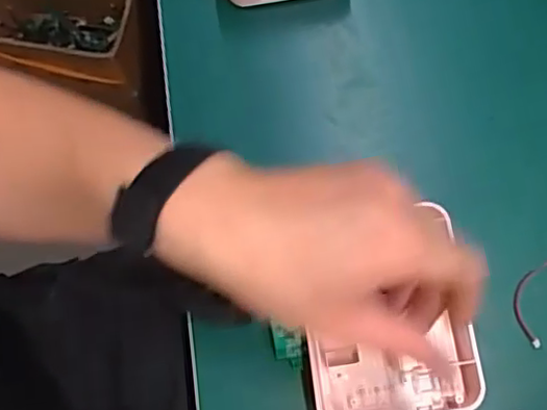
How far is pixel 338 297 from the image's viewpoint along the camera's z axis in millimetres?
292

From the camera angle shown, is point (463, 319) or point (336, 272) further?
point (463, 319)

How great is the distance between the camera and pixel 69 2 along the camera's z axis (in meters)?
1.222

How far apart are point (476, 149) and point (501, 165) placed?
0.92 inches

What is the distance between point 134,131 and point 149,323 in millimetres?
260

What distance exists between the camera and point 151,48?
1122mm

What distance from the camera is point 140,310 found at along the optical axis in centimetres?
56.1

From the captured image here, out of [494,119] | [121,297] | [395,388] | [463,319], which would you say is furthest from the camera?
[121,297]

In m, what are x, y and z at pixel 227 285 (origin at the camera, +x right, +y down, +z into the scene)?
(-0.020, 0.036, 0.299)

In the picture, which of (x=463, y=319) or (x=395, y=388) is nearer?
(x=463, y=319)

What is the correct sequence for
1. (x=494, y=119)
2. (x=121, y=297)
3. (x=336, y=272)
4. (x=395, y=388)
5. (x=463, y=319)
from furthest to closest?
(x=121, y=297), (x=494, y=119), (x=395, y=388), (x=463, y=319), (x=336, y=272)

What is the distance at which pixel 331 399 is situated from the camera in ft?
1.359

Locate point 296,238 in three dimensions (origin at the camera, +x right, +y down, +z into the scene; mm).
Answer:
(11, 14, 283)

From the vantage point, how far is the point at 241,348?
0.442 m

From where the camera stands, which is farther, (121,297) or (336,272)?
(121,297)

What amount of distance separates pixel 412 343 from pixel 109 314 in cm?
31.7

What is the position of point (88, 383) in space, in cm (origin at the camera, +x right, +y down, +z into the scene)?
(-14.8, 14.3, 54.5)

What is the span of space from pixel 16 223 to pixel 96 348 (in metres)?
0.209

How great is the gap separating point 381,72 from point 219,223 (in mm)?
255

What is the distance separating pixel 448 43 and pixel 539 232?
162 mm

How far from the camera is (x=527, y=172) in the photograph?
48.8cm

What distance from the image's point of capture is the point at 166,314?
1.857 feet

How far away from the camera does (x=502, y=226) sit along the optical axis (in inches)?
19.39
